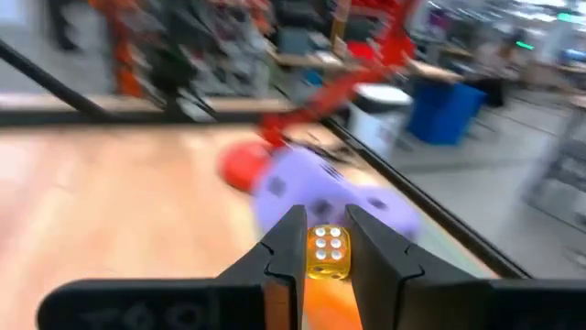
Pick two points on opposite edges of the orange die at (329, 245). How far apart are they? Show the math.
Real size ≈ 1.6 cm
Endpoints: (328, 277), (330, 224)
Size in pixels = √((330 - 328)² + (277 - 224)²) = 53 px
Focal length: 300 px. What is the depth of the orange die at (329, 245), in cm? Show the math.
Distance = focal length · real size / size in pixels = 300 · 1.6 / 53 = 9.1 cm
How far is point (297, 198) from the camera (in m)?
0.247
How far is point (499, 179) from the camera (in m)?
2.418
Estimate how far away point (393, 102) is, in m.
2.085
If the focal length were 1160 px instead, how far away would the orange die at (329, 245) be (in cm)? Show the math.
Distance = focal length · real size / size in pixels = 1160 · 1.6 / 53 = 35.0 cm
